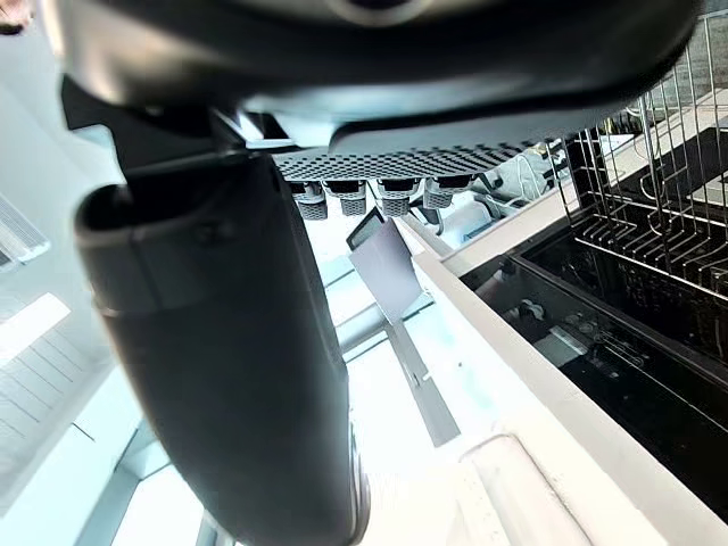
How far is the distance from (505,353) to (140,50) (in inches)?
18.64

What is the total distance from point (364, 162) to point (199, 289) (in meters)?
0.049

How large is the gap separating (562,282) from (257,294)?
1.985ft

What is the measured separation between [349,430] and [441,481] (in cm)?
102.2

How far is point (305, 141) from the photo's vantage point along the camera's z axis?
0.065 meters

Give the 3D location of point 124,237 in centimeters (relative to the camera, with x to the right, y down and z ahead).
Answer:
(-3.1, -0.5, 4.4)

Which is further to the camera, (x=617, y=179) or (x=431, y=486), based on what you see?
(x=431, y=486)

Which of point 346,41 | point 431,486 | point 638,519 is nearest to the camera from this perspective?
point 346,41

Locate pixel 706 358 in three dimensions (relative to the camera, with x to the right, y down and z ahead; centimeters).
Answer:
(36.1, 8.6, 36.0)

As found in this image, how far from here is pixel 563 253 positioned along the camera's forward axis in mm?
627

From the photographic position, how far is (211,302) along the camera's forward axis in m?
0.048

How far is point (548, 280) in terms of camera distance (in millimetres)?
578

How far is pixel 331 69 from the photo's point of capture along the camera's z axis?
0.043 m

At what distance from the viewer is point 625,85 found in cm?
4.5

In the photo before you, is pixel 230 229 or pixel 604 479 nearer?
pixel 230 229

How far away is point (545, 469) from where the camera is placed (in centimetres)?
68.9

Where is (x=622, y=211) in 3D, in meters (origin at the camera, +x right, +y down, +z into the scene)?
(0.453, -0.121, 0.613)

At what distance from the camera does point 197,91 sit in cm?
4.5

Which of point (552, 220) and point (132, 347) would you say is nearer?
point (132, 347)

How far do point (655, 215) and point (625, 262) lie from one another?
0.105 m

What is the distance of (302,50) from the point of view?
4.1cm

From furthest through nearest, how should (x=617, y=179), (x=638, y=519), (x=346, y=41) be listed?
(x=617, y=179)
(x=638, y=519)
(x=346, y=41)
